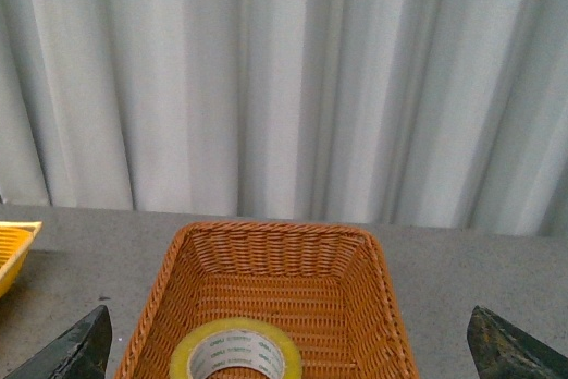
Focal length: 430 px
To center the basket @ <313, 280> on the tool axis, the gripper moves 75 mm right and 264 mm down.
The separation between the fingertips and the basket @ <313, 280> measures 445 mm.
